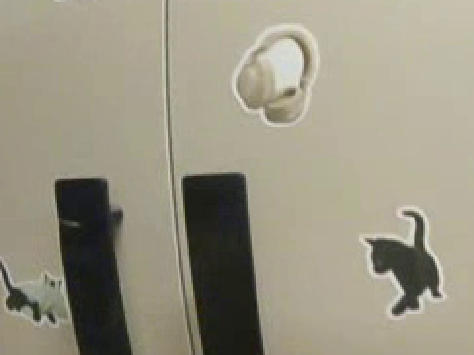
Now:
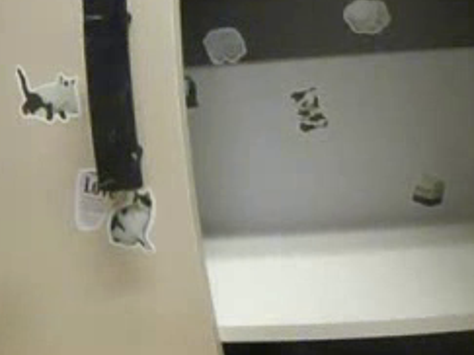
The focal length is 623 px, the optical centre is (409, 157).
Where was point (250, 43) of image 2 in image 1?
hidden
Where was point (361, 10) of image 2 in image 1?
hidden
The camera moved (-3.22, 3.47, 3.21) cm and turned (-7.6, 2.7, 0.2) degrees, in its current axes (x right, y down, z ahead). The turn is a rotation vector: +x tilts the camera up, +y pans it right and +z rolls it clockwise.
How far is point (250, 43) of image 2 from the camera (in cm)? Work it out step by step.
Match in image 1: hidden, so can't triangulate
Estimated depth ~ 66.6 cm
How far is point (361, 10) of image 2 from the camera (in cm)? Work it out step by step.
Match in image 1: hidden, so can't triangulate
Estimated depth ~ 66.9 cm
